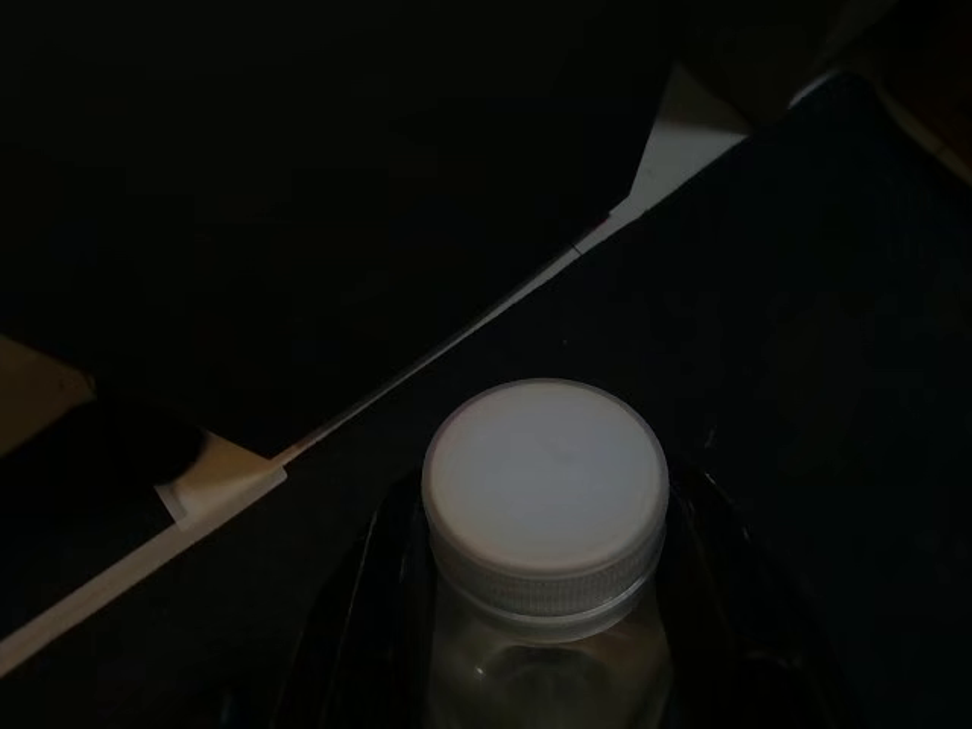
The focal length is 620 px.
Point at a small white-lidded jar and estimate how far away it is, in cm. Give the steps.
Location: (544, 474)
Endpoints: (435, 555), (660, 553)
Apparent span = sqrt((660 - 435)^2 + (555 - 553)^2) = 225 px
True span ≈ 3.0 cm
Depth = focal length * true span / apparent span = 620 * 3.0 / 225 = 8.3 cm
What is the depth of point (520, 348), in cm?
66.5
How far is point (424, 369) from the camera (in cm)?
66.0
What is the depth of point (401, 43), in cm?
27.0
